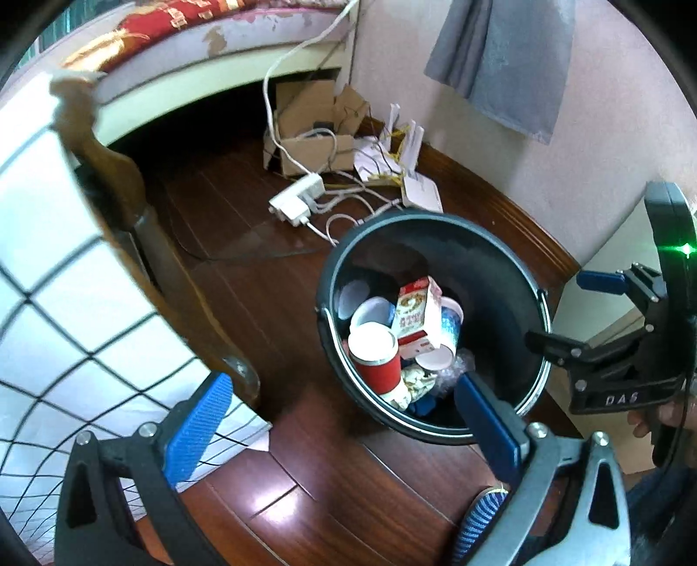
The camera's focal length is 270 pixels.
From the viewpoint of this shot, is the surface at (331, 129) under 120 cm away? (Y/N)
Y
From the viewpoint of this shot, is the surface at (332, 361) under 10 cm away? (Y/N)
N
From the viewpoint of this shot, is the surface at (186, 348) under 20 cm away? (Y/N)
Y
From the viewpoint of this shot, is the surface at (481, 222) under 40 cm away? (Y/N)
N
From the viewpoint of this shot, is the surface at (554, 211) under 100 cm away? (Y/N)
Y
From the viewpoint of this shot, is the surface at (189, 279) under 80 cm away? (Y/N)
Y
